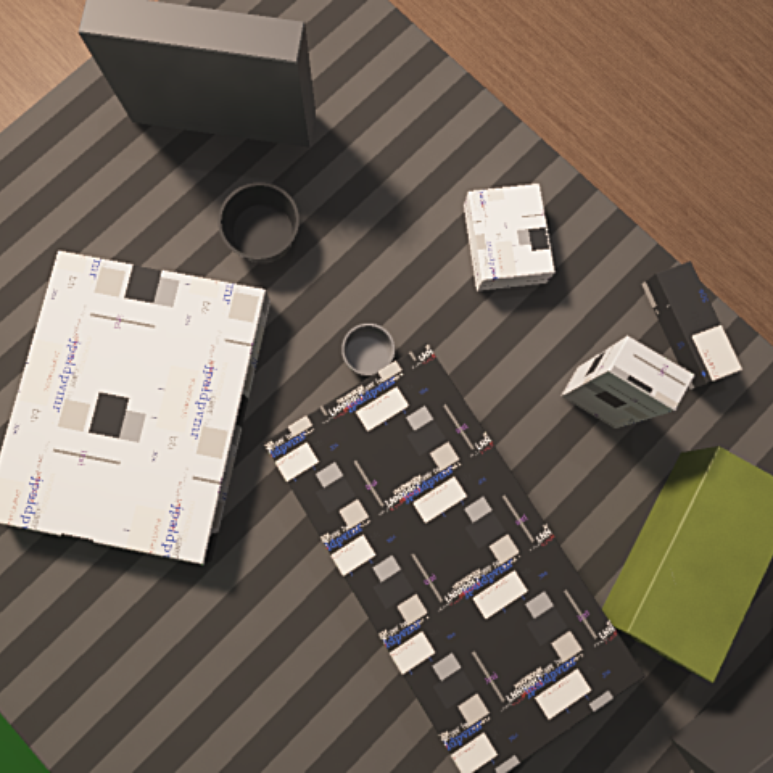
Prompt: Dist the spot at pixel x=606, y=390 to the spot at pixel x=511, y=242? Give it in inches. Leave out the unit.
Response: 4.9

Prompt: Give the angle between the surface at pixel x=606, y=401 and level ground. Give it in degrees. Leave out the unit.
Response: 90

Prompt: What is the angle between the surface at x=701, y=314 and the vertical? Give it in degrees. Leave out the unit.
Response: 90

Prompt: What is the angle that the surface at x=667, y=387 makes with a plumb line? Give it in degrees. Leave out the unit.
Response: 90

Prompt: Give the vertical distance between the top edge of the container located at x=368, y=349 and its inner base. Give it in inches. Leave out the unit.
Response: 0.5

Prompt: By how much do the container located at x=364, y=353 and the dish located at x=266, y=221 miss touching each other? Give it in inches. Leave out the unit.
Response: 2.9

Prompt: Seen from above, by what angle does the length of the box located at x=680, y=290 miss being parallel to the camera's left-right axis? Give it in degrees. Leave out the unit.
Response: 69

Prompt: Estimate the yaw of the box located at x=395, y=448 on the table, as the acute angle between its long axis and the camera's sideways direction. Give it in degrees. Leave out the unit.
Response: 58

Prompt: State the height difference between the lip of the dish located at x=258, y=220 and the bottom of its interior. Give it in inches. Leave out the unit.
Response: 0.8

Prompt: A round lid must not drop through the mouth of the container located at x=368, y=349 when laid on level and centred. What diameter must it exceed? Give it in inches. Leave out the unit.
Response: 1.3

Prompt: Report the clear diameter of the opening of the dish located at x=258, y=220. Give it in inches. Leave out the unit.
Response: 2.1

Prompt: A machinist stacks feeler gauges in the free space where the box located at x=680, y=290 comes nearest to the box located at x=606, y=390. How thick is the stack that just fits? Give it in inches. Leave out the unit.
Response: 1.6

